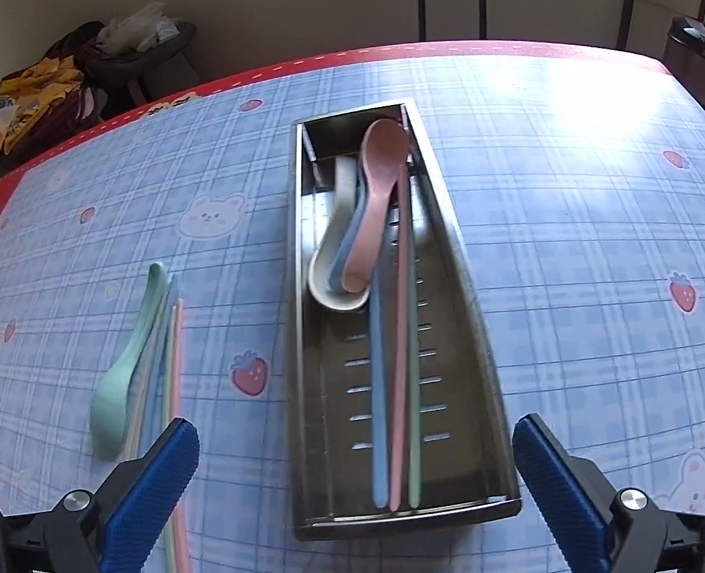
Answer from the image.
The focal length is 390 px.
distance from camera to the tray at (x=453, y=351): 8.4 inches
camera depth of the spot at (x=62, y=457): 8.6 inches
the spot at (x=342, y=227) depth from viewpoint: 10.1 inches
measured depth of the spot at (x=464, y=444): 7.3 inches
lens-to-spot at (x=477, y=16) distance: 35.7 inches
